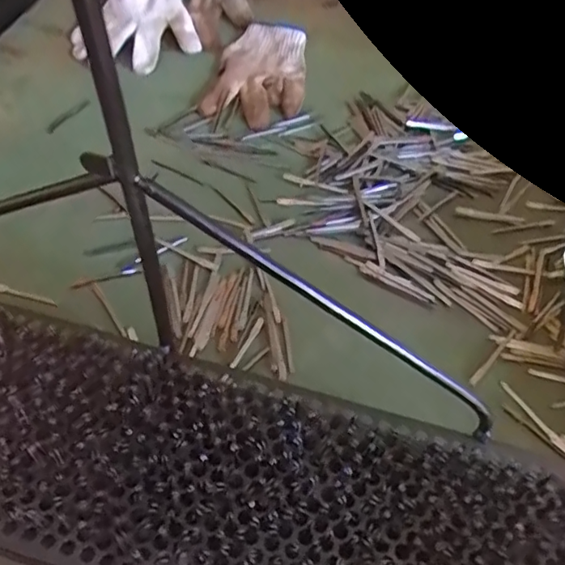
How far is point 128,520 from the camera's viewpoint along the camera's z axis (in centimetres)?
32.3

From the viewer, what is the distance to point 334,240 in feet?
1.78

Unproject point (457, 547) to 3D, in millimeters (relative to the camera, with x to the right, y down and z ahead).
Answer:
(97, 147, 318)

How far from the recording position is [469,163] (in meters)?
0.61

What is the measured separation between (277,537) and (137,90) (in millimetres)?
551

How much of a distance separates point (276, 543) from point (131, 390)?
12.4 centimetres

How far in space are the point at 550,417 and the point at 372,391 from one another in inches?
5.43

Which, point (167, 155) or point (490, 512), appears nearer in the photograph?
point (490, 512)

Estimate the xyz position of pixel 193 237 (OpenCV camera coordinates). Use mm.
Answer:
(-85, -43, 543)

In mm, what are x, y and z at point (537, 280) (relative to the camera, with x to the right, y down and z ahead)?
(230, -2, 517)

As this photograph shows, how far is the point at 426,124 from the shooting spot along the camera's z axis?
641mm

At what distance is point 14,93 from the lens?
660 mm

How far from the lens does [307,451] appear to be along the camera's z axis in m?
0.35

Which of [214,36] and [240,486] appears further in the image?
[214,36]

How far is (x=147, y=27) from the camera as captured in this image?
2.319ft

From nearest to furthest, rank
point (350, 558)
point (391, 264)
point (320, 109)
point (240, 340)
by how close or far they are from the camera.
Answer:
point (350, 558) → point (240, 340) → point (391, 264) → point (320, 109)

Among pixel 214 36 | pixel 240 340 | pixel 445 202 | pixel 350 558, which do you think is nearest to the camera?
pixel 350 558

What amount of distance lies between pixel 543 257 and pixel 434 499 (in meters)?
0.30

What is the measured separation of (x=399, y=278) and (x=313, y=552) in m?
0.27

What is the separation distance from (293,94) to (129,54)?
208mm

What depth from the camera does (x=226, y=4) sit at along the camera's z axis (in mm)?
778

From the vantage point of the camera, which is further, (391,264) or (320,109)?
(320,109)

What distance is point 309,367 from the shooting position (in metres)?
0.46
